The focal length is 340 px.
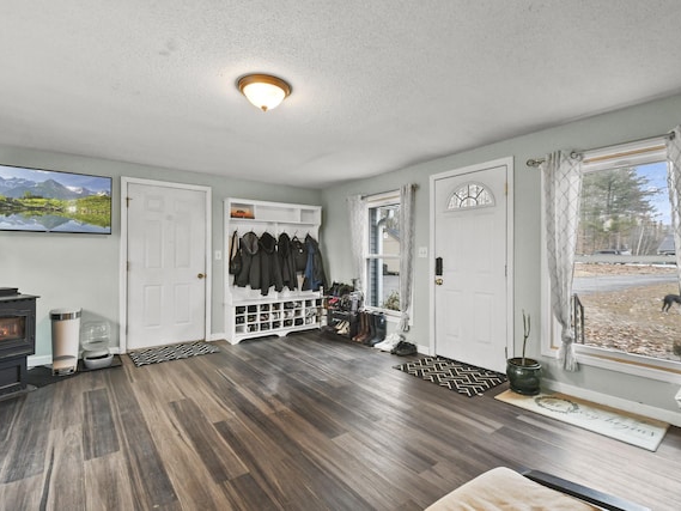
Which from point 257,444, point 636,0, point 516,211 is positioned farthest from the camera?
point 516,211

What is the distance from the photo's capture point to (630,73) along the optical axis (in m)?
2.20

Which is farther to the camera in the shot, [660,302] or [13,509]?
[660,302]

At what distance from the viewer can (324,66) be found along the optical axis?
7.08ft

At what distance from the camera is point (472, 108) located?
9.04 feet

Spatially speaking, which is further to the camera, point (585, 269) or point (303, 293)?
point (303, 293)

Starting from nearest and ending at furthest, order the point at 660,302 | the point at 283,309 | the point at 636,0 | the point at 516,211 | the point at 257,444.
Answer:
the point at 636,0, the point at 257,444, the point at 660,302, the point at 516,211, the point at 283,309

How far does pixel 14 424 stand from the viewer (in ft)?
8.26

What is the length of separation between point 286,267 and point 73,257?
271cm

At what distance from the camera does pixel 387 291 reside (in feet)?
17.1

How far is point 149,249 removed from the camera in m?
4.47

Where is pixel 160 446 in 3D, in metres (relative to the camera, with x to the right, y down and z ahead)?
(-1.17, 1.25, 2.22)

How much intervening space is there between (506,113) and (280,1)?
2.08 metres

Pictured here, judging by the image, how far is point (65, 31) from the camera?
5.96ft

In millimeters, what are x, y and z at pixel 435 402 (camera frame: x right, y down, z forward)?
(807, 1258, 2891)

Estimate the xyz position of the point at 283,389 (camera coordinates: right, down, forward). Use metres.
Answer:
(-0.54, 1.26, 3.17)

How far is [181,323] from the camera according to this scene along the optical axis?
15.4ft

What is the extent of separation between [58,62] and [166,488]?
260 centimetres

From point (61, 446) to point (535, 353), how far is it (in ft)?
12.6

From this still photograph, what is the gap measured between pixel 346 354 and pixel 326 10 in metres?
3.60

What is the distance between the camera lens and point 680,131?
7.82ft

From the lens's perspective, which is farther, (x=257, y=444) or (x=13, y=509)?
(x=257, y=444)

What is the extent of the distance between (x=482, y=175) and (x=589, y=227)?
1.15 metres
